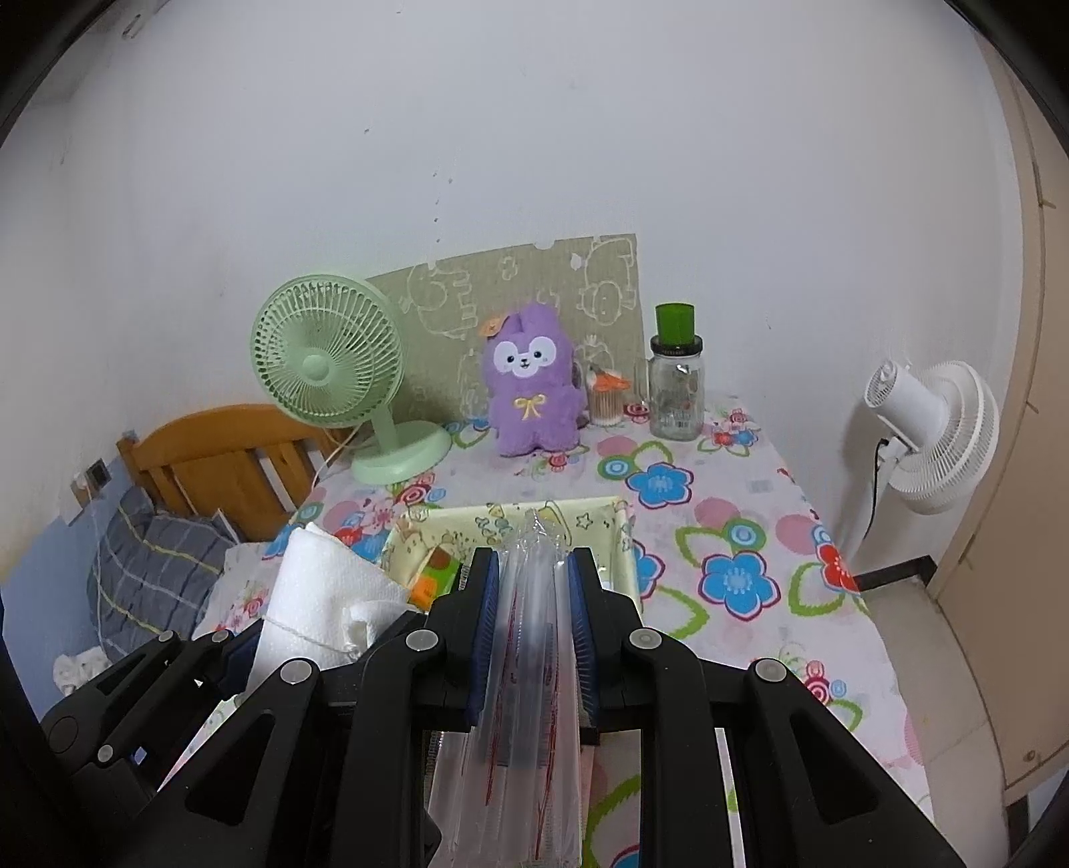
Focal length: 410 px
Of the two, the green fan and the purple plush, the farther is the purple plush.
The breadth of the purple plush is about 12.4 centimeters.
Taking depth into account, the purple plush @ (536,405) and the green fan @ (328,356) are 28.2 centimeters apart.
